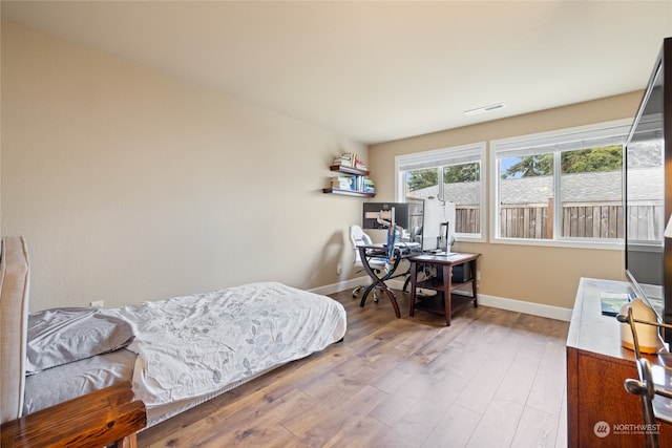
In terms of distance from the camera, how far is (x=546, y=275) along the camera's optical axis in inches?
127

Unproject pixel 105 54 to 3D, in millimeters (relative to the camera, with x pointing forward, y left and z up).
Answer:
(2211, 1778, 1312)

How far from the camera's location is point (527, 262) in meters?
3.34

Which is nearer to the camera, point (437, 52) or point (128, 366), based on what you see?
point (128, 366)

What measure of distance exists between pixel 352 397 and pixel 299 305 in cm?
78

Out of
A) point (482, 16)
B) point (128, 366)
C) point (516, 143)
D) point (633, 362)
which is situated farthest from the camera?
point (516, 143)

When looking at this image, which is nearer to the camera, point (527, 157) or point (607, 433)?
point (607, 433)

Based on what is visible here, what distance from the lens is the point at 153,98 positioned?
2.46 meters

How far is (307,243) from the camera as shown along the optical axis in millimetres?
3789

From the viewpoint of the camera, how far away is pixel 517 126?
3383mm

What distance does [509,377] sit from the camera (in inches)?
78.8

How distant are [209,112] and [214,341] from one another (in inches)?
84.5

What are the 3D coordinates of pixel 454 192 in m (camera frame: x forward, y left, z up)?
(4.00, -1.65, 0.44)

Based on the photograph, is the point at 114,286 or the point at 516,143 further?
the point at 516,143

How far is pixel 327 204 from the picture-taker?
13.3ft

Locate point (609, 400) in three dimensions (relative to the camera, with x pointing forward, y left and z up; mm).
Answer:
(992, -946, -610)

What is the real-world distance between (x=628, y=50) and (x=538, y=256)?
203 centimetres

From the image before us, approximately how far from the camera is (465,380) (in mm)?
1964

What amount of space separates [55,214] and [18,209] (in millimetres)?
176

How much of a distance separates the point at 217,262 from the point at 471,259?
2871 millimetres

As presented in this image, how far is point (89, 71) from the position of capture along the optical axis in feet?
7.06

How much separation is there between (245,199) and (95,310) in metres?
1.61

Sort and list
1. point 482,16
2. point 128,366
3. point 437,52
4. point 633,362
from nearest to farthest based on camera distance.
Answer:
point 633,362, point 128,366, point 482,16, point 437,52
